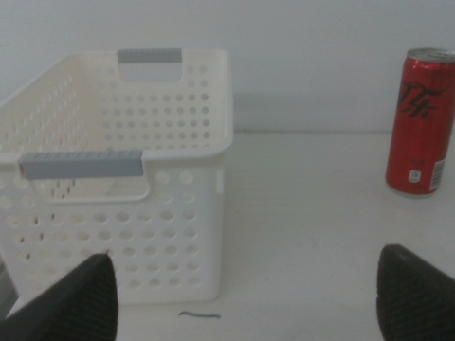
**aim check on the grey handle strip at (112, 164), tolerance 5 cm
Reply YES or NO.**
NO

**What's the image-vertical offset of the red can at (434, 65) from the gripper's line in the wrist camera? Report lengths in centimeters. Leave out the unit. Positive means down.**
-1.6

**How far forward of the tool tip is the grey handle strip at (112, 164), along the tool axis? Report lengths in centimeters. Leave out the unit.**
14.7

